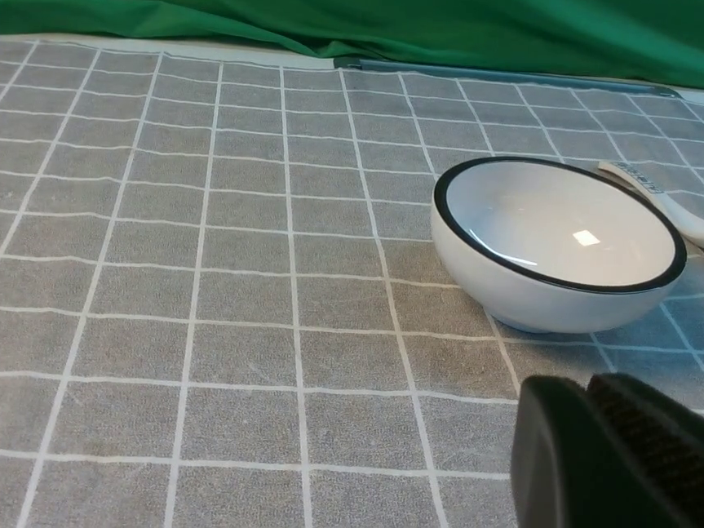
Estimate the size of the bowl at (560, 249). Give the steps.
Actual span ≈ 11.2 cm
Opposite edges: (434, 241), (685, 248)
Span in the image = sqrt((685 - 434)^2 + (248 - 241)^2) = 251 px
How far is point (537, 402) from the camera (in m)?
0.107
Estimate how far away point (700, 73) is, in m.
0.650
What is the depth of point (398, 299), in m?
0.367
